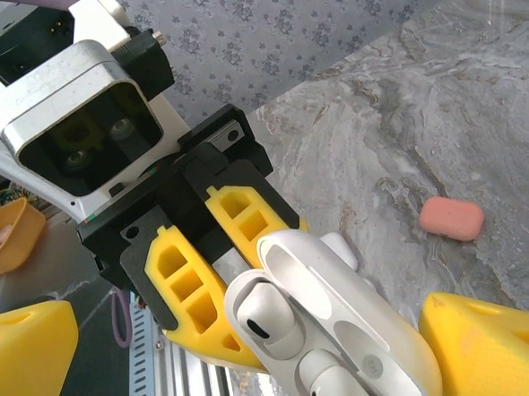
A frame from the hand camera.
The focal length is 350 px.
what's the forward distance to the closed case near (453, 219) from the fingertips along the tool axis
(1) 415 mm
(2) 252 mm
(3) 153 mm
2
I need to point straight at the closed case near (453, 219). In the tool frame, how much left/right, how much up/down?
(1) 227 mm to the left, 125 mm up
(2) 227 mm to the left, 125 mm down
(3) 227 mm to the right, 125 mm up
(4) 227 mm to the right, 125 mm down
4
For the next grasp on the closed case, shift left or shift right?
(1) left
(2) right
2
